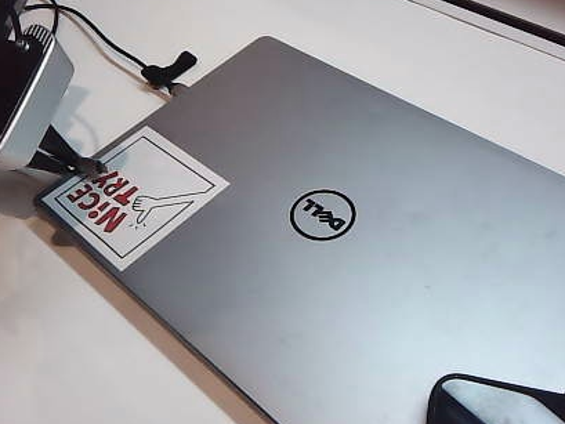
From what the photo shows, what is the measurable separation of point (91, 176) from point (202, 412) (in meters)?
0.184

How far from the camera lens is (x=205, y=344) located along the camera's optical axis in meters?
0.337

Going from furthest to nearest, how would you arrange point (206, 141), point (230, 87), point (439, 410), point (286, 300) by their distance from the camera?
point (230, 87) → point (206, 141) → point (286, 300) → point (439, 410)

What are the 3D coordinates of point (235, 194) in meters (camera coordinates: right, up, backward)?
(-0.030, 0.012, -0.404)

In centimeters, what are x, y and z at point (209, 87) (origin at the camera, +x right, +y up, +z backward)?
(-5.5, 9.4, -47.5)

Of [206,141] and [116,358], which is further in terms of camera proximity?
[206,141]

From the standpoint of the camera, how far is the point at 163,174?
42.1 cm

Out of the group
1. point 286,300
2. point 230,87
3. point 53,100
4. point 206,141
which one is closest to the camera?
point 53,100

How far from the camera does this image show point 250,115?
45.0cm

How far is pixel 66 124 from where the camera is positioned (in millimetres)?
495

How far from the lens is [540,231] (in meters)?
0.363

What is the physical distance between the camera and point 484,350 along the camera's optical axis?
1.049 ft

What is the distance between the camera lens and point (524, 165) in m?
0.395

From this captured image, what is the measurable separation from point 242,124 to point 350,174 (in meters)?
0.090

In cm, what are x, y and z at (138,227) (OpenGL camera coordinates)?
(-9.1, -1.0, -39.3)

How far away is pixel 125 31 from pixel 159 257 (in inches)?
11.11

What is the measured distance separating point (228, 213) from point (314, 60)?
158 millimetres

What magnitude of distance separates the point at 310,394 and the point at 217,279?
3.47 inches

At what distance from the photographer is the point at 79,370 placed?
0.354 meters

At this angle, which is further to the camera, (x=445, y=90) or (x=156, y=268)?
(x=445, y=90)

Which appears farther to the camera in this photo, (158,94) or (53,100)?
(158,94)

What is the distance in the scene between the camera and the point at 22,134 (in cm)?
31.0

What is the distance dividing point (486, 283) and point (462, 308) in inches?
0.84
